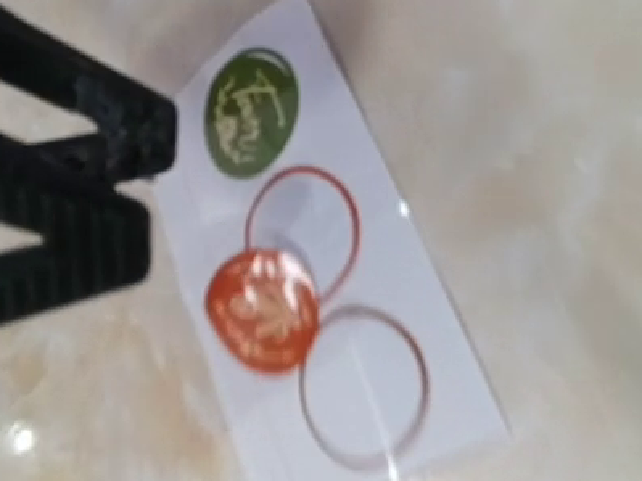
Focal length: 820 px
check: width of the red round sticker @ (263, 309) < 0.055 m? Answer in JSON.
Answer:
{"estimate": true}
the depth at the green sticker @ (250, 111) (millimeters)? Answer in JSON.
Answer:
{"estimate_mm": 200}
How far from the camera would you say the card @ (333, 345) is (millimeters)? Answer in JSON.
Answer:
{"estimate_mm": 175}
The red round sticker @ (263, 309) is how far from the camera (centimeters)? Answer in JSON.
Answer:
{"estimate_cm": 18.4}
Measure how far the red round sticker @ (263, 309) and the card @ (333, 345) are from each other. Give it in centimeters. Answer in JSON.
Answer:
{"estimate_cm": 1.9}
